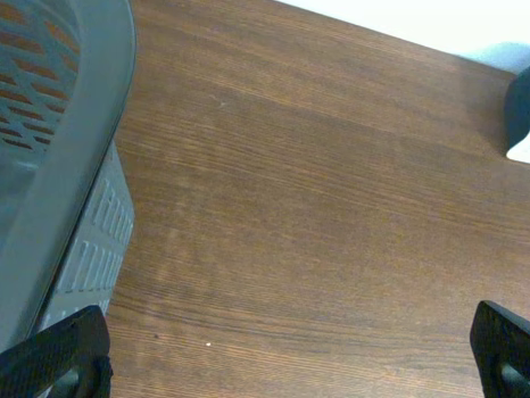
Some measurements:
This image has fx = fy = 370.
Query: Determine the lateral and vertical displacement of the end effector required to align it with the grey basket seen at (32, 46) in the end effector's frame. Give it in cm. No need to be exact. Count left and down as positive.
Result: [15, -6]
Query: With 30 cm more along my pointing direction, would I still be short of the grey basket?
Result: No.
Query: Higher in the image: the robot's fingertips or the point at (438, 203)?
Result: The point at (438, 203).
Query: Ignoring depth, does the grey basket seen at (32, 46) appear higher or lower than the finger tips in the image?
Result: Higher.
